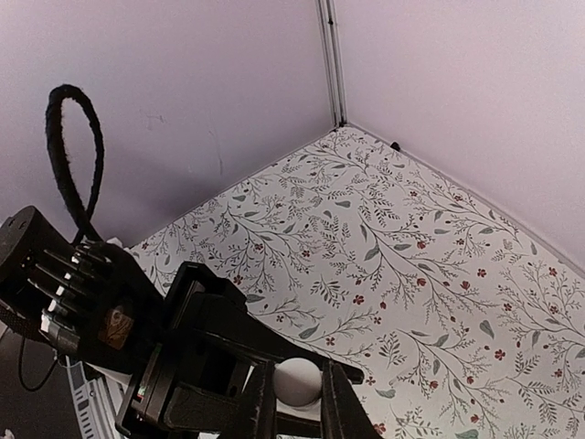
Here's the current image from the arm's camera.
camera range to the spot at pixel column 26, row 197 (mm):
475
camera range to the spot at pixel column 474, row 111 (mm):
483
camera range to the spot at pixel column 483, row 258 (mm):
461
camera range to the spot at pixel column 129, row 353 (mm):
92
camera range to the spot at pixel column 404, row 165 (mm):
655
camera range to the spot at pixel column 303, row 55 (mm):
688
